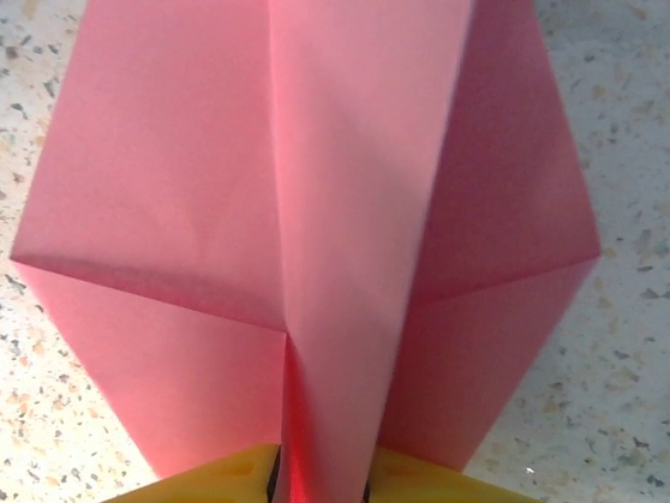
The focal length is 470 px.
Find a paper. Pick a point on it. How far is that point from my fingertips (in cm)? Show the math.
Where the fingertips would meet: pixel (317, 467), depth ~ 9.3 cm
Paper: pixel (304, 213), depth ~ 9.0 cm
Forward = object depth - fingertip depth = 9.0 - 9.3 = -0.3 cm
Right of the fingertips ~ -0.3 cm
Down from the fingertips ~ -5.0 cm
Straight-line distance = sqrt(forward**2 + right**2 + down**2) = sqrt((-0.3)**2 + (-0.3)**2 + (-5.0)**2) = 5.0 cm
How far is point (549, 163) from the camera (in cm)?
8.3
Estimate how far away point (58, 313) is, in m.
0.116
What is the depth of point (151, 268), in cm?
10.4
